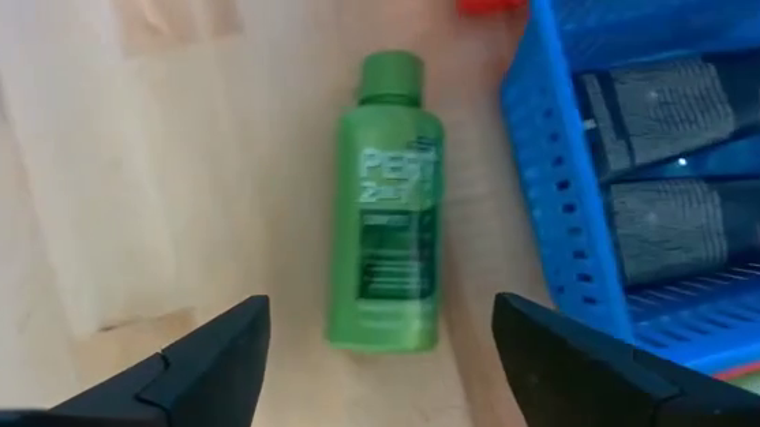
### In the wrist camera image, does the gripper need to move up or down to point straight at the blue tray located at (652, 164)?
Up.

### Robot self-check: advance 11 centimetres in gripper direction; still short of the blue tray located at (652, 164)? Return a boolean.
False

### Left or right of the gripper: the blue tray located at (652, 164)?
Right.

